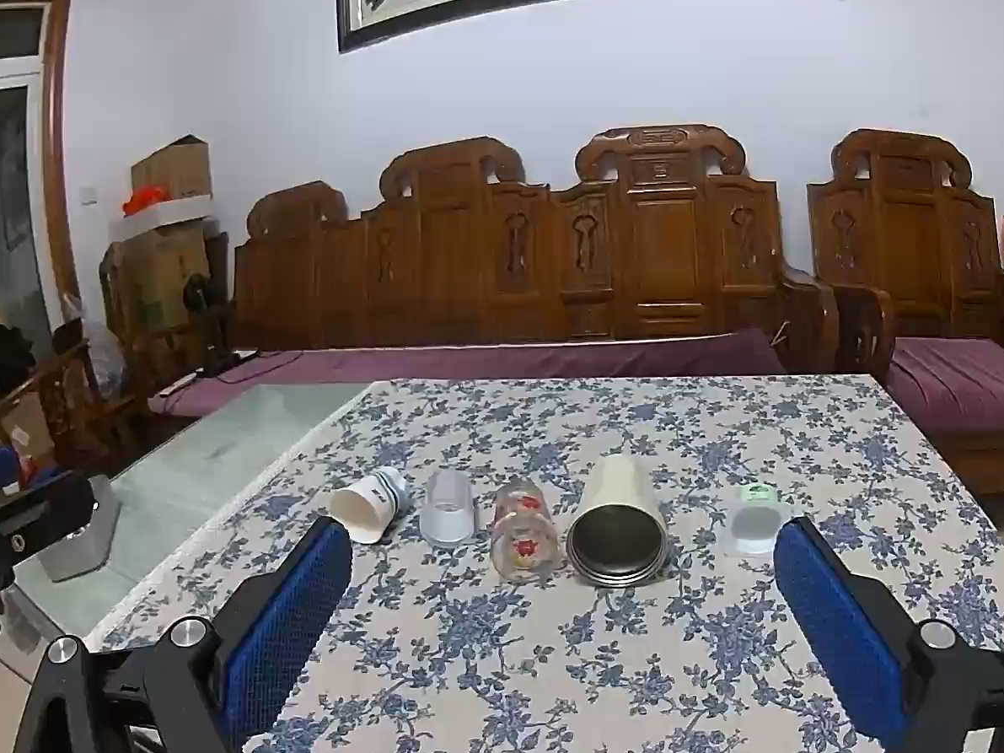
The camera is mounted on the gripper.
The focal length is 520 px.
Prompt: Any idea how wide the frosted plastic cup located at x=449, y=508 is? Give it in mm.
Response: 59

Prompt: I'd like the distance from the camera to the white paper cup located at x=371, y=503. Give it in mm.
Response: 531

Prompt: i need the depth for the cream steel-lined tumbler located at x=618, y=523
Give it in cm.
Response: 48.5

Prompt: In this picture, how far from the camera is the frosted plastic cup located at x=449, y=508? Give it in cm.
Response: 54.1

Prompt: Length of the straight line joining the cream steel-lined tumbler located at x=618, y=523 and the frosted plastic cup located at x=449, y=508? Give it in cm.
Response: 18.4

